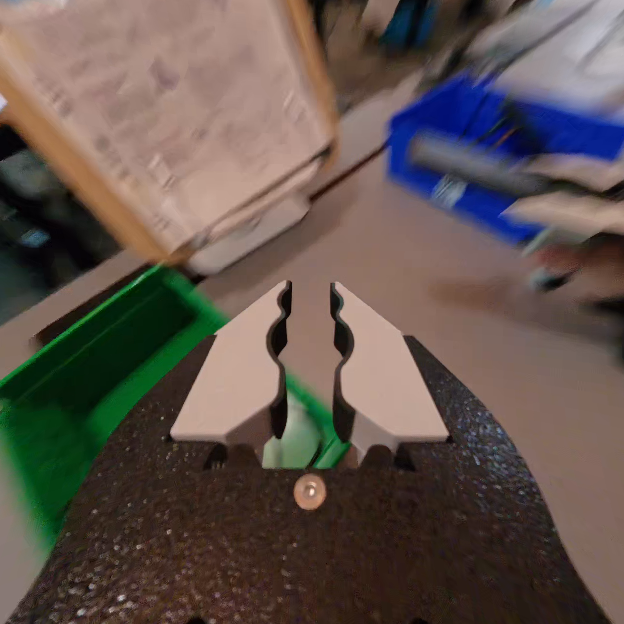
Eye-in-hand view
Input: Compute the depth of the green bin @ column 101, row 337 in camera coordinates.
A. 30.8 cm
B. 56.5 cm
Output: A. 30.8 cm
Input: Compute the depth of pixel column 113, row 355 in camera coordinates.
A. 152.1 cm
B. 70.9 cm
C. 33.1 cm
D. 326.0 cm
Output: C. 33.1 cm
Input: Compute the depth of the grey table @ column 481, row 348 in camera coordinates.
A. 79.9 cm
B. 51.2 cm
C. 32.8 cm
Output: C. 32.8 cm
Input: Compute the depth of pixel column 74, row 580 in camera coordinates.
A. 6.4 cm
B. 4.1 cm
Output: B. 4.1 cm
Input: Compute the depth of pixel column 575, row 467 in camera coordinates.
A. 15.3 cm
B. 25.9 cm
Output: B. 25.9 cm
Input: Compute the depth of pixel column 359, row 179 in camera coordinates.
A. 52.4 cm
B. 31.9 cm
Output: A. 52.4 cm
